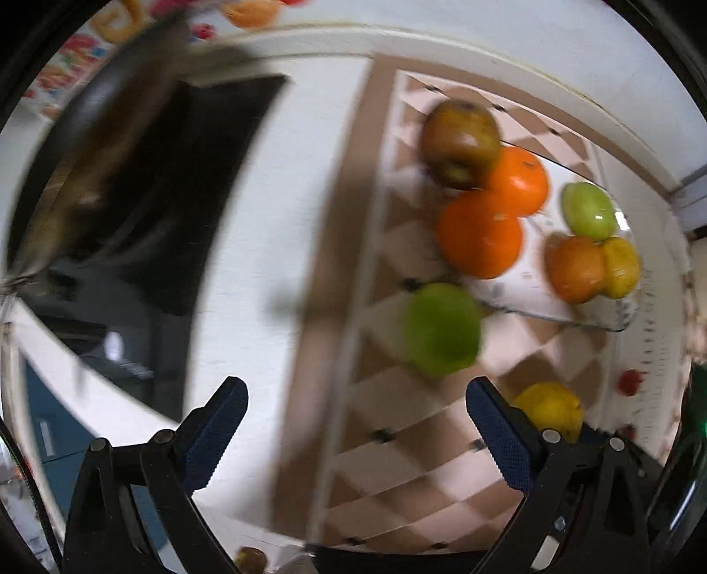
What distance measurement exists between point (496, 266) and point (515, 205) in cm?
6.2

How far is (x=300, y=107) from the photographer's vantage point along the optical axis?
233 mm

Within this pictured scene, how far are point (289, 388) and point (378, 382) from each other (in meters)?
0.068

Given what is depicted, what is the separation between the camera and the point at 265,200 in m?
0.218

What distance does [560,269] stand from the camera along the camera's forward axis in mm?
164

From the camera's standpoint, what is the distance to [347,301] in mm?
204

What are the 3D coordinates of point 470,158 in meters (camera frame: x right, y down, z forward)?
(0.071, -0.087, 0.140)

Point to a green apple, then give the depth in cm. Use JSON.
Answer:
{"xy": [441, 329], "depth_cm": 15.3}

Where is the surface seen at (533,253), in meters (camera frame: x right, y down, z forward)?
(0.155, -0.040, 0.196)

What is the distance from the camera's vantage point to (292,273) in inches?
8.19

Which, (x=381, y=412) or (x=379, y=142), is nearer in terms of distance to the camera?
(x=381, y=412)

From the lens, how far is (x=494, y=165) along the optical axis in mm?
145

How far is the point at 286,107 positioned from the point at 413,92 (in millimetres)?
141

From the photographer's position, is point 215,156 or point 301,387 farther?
point 215,156

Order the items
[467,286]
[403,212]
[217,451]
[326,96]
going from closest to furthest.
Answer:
1. [217,451]
2. [467,286]
3. [403,212]
4. [326,96]

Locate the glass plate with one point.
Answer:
(573, 315)

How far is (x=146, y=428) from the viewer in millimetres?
194

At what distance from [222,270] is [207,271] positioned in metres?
0.015

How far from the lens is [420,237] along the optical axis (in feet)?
0.683
